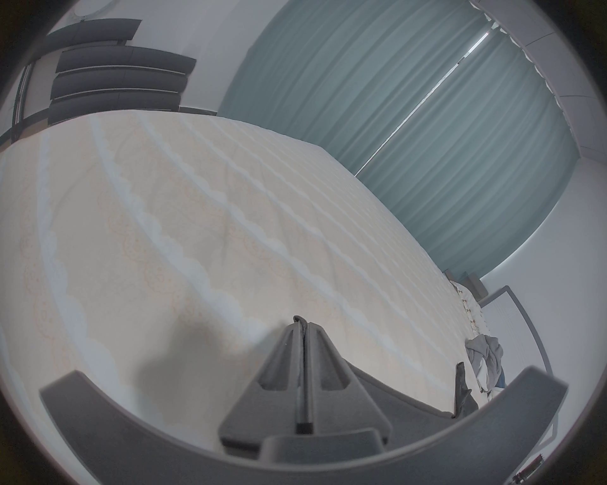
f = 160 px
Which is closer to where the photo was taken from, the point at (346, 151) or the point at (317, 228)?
point at (317, 228)
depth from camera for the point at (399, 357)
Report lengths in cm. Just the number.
16.1
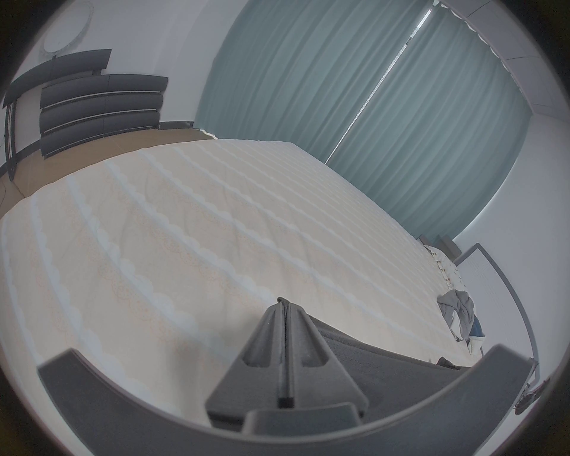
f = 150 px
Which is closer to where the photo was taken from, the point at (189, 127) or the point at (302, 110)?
point at (302, 110)
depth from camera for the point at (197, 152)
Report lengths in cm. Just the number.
33.7
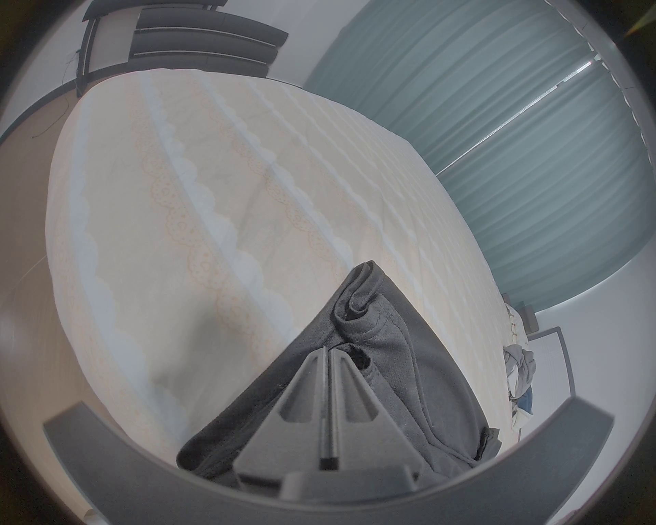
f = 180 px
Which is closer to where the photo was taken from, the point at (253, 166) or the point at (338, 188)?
point at (253, 166)
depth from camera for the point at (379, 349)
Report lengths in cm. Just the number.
10.6
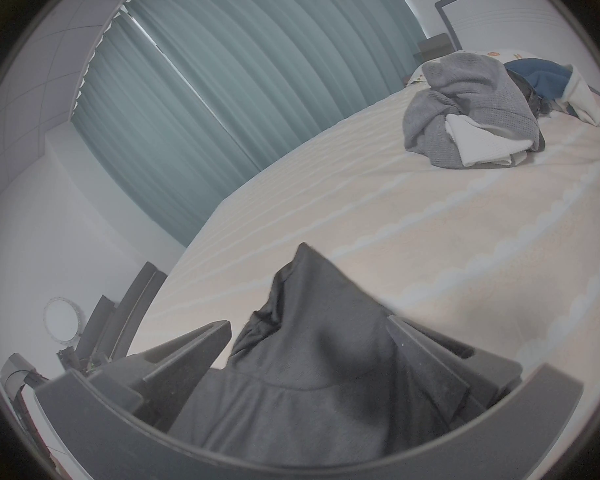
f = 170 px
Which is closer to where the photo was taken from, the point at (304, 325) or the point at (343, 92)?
point at (304, 325)
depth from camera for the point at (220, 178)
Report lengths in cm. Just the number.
146.5
